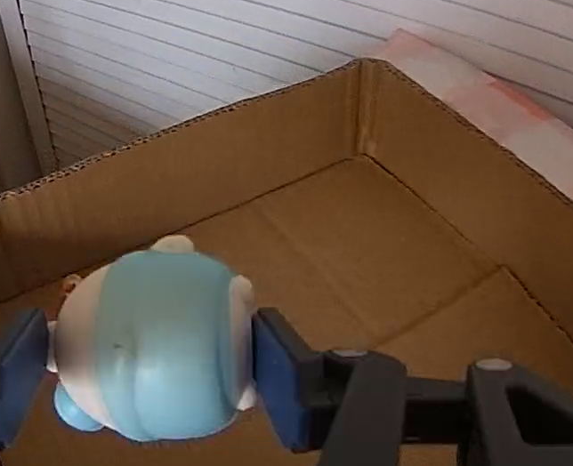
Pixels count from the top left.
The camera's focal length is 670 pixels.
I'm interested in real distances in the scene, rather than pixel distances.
point (308, 203) / point (364, 295) distance - 6.7 cm
3D distance between point (245, 82) and point (424, 317) - 40.7 cm
depth order point (384, 111) vs point (513, 158) - farther - point (384, 111)
point (29, 366) depth value - 11.3 cm
